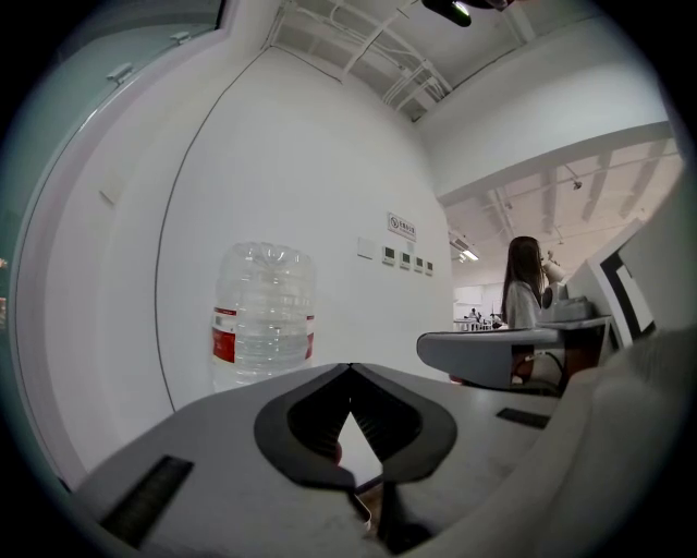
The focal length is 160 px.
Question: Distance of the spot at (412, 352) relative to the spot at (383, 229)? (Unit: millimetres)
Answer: 775 mm.

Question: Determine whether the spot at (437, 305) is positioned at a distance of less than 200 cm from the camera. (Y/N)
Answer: Y.

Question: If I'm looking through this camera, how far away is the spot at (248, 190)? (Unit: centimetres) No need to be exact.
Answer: 53 cm.

